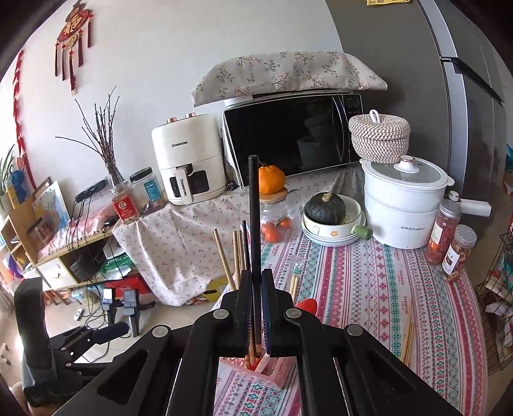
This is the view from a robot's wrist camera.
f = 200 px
Check whether the squash at [324, 208] measures more than 6 centimetres from side to side.
yes
Can you tell how far the white pot at [396, 228] is from the camera in centimeters? No need to be exact.
36 centimetres
